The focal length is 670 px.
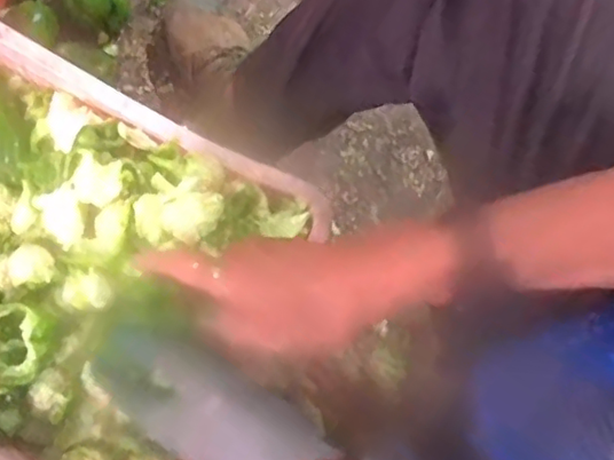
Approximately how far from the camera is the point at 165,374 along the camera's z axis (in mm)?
448

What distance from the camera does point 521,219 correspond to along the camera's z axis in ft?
1.41

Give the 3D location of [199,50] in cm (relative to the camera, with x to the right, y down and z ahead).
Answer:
(-14.0, -22.9, 82.9)

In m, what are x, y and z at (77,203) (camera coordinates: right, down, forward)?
(-0.212, -0.024, 0.585)

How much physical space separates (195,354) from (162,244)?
154mm

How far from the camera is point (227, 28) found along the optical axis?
2.847ft

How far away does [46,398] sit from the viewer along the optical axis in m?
0.58

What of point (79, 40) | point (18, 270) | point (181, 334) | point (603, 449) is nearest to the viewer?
point (603, 449)

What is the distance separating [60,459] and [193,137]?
0.31 m

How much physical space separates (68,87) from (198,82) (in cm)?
27.4

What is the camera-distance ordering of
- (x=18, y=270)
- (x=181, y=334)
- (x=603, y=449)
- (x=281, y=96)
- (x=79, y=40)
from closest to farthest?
(x=603, y=449) < (x=181, y=334) < (x=18, y=270) < (x=281, y=96) < (x=79, y=40)

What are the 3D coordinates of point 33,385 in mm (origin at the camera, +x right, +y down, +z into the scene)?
(-251, 142, 588)

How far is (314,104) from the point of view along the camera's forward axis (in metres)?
0.68

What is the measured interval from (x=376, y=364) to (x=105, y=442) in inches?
10.89

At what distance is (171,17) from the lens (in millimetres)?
841

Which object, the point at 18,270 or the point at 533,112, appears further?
the point at 18,270

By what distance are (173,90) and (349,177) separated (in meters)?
0.27

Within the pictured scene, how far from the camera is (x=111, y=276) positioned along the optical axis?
584 mm

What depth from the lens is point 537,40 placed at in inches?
18.76

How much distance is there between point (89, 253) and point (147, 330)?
0.18 meters

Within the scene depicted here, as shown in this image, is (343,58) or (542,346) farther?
(343,58)

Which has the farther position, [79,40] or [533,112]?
[79,40]

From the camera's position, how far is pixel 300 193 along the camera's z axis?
61.9cm
